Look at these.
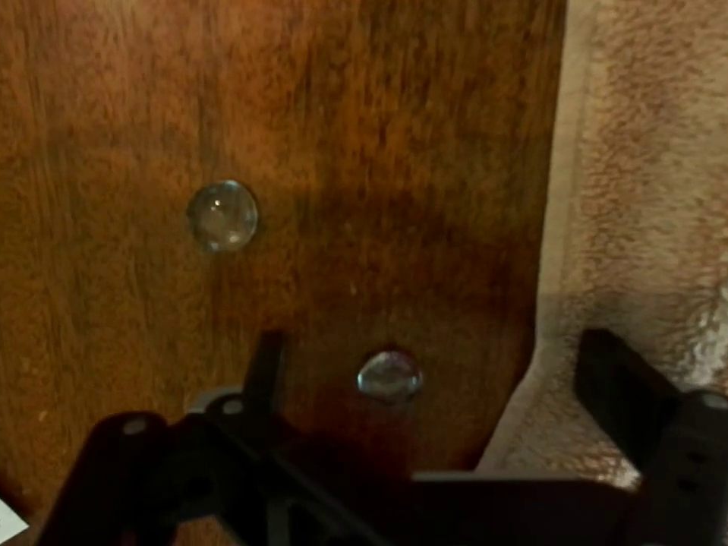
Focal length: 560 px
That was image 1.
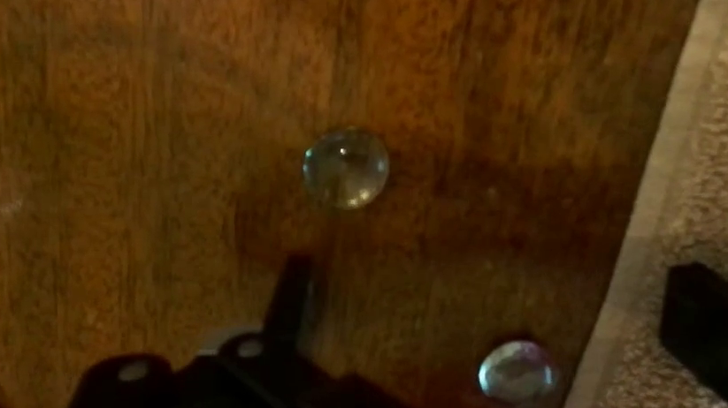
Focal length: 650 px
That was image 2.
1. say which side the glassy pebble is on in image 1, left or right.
left
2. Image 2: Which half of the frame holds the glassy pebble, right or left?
right
